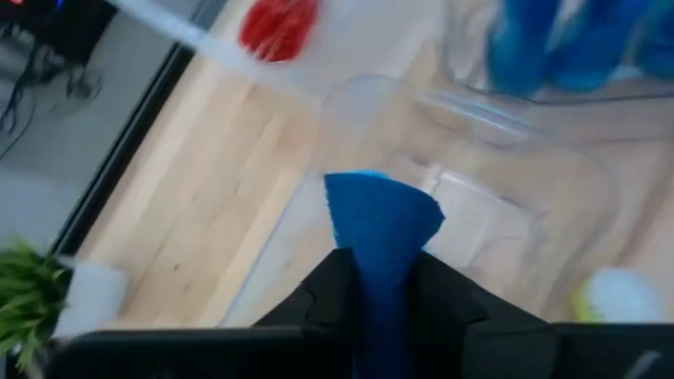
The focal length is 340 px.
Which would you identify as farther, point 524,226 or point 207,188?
point 207,188

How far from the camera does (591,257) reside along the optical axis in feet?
0.818

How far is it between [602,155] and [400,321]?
0.262 m

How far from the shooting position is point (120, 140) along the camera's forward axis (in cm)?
42.7

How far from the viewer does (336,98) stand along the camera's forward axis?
0.353 metres

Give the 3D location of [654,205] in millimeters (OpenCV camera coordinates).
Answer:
(228, 9, 244)

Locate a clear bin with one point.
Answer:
[495, 211]

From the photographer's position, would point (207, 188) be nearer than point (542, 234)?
No

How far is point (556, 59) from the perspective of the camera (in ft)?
0.810

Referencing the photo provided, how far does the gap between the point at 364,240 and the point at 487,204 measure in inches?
8.66

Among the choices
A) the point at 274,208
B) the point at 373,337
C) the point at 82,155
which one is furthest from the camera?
the point at 82,155

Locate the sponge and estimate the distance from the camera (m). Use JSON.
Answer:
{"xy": [383, 219], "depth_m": 0.094}

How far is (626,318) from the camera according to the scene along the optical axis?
23.3cm

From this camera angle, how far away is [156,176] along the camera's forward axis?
410mm

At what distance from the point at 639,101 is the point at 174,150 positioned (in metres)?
0.458

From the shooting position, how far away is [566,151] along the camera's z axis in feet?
0.890

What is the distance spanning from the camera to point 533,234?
0.870 feet

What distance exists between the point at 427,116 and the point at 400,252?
0.247 meters

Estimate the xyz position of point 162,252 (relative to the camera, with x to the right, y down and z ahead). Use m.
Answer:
(-0.199, 0.066, 0.380)
